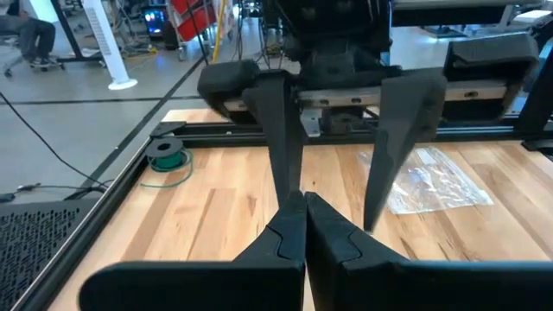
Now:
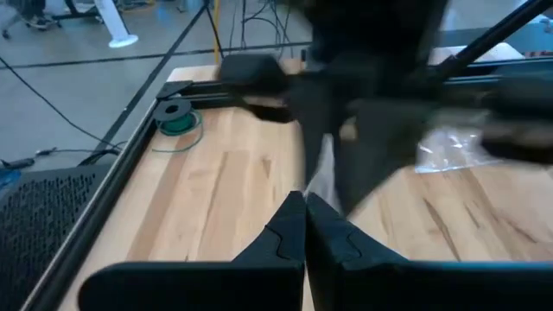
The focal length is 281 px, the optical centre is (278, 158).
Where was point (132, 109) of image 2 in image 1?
[124, 148]
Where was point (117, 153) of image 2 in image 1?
[104, 189]
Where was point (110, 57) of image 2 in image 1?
[108, 98]
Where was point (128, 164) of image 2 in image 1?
[116, 196]
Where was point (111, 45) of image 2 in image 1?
[110, 87]
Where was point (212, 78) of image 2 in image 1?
[205, 119]
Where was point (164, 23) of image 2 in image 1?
[164, 70]
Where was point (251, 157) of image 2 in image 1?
[238, 195]
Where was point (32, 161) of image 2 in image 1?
[12, 196]
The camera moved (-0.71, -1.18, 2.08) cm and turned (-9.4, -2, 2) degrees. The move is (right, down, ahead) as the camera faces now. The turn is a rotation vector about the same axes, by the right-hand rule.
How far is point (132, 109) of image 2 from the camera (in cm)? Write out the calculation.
Same point in image 1: (124, 148)
Lens distortion: small
Corrected for the turn = (124, 148) rotated by (9.4, 2, -2) degrees = (133, 107)
Shift in y = 107 - 109 = -2 px, too small to triangulate
Depth ~ 206.8 cm
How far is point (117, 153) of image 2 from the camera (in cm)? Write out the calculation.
Same point in image 1: (104, 189)
Lens distortion: small
Corrected for the turn = (104, 189) rotated by (9.4, 2, -2) degrees = (119, 148)
Shift in y = 148 - 153 = -5 px, too small to triangulate
Depth ~ 165.2 cm
